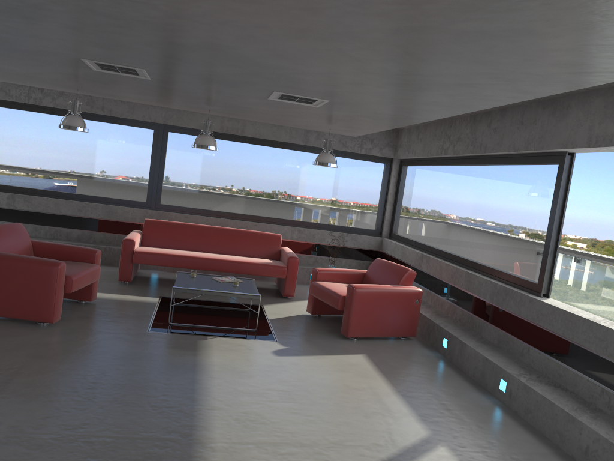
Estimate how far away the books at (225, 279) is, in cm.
685.4
